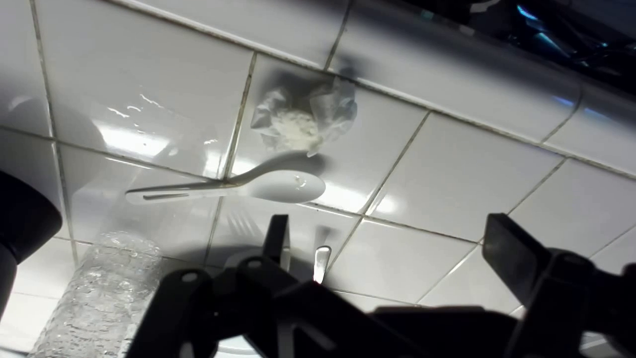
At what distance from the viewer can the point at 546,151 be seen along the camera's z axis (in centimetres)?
25.0

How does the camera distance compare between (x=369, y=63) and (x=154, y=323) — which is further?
(x=369, y=63)

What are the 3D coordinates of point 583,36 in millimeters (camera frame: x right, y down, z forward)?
(252, -139, 349)

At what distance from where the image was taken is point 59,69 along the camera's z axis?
210 mm

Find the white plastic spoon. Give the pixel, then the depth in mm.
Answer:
(269, 186), 261 mm

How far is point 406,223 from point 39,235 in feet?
0.954

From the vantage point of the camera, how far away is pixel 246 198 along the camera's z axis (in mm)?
279

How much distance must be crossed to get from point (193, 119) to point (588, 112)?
0.819 ft

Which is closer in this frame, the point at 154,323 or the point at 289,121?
the point at 154,323

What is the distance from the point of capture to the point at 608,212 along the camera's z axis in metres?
0.292

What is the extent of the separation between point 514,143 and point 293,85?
5.97 inches

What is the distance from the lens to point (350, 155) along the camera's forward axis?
25.0 cm

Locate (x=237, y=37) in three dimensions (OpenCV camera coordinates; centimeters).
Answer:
(-4.5, -7.7, 19.5)

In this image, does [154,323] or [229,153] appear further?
[229,153]

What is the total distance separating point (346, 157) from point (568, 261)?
15.5cm

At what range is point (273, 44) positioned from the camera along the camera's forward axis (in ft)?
0.648

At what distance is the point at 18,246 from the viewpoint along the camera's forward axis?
0.269 m

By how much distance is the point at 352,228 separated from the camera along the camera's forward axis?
30.3 centimetres

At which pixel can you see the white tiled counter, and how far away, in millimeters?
[432,168], 259 millimeters
